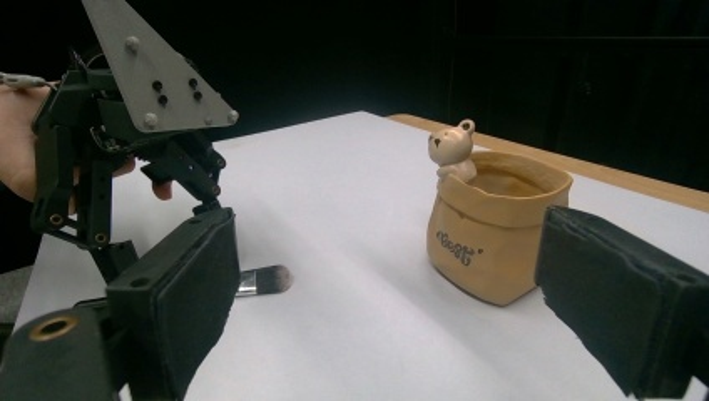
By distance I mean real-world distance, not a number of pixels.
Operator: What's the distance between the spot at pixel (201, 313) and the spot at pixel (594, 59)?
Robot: About 1512 millimetres
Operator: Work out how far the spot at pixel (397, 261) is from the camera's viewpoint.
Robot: About 278 millimetres
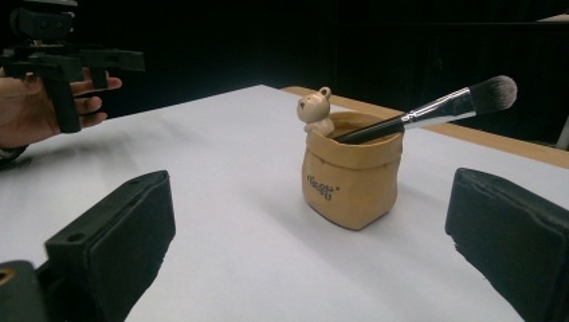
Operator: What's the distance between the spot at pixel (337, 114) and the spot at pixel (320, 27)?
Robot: About 1169 millimetres
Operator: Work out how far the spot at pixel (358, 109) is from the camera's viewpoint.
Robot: About 544 millimetres
